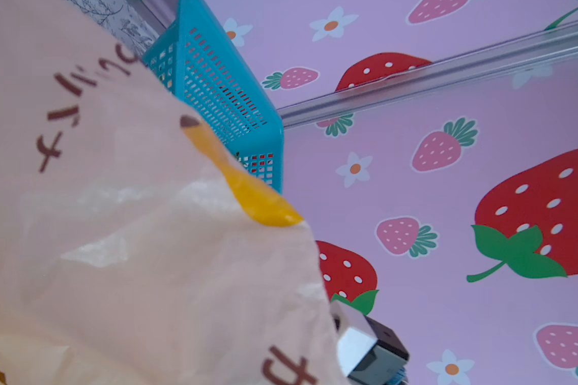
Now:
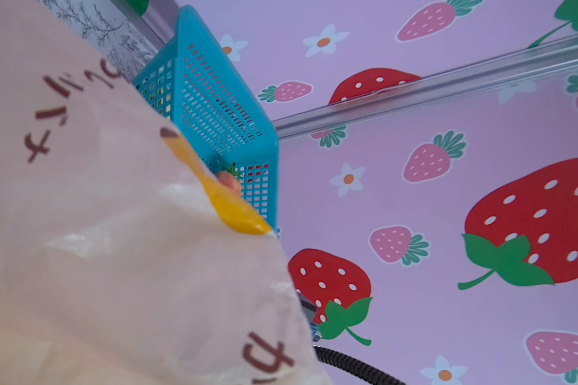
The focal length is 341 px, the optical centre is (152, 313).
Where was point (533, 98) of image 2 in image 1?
[550, 83]
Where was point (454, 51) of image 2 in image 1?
[467, 33]
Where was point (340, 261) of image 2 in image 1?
[346, 253]
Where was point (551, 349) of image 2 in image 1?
[562, 343]
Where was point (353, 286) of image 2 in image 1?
[358, 279]
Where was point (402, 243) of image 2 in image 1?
[409, 234]
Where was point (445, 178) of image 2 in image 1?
[456, 167]
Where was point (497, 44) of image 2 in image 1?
[512, 26]
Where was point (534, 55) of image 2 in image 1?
[551, 37]
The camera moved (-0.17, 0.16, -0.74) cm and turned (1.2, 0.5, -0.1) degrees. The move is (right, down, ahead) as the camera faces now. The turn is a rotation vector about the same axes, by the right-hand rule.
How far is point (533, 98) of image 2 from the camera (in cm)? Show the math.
Same point in image 1: (550, 83)
Lens distortion: small, but non-square pixels can throw off triangulation
Depth ≈ 55.4 cm
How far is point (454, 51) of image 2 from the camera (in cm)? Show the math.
Same point in image 1: (467, 33)
Lens distortion: small, but non-square pixels can throw off triangulation
Depth ≈ 54.6 cm
